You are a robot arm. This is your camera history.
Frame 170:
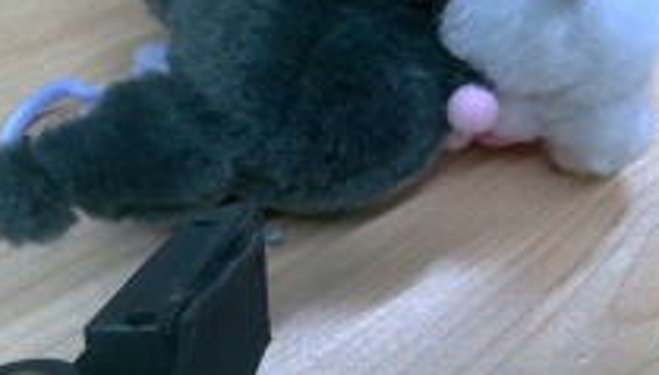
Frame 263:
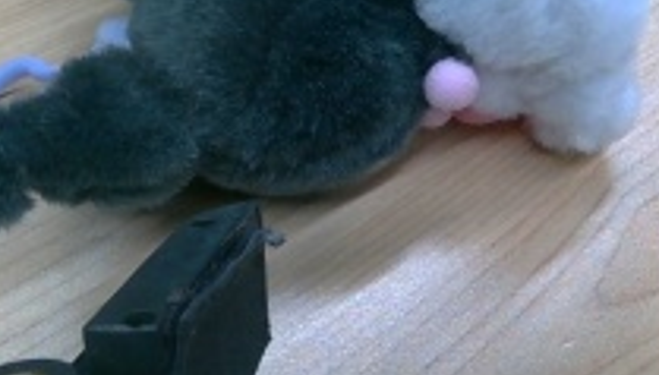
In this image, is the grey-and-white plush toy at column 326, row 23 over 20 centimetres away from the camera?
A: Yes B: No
B
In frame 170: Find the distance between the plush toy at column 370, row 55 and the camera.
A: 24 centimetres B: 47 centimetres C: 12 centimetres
C
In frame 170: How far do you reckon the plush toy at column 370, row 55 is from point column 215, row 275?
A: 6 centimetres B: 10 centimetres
A
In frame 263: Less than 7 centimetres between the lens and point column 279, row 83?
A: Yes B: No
B
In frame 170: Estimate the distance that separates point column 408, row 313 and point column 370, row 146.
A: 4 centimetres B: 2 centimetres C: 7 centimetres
A
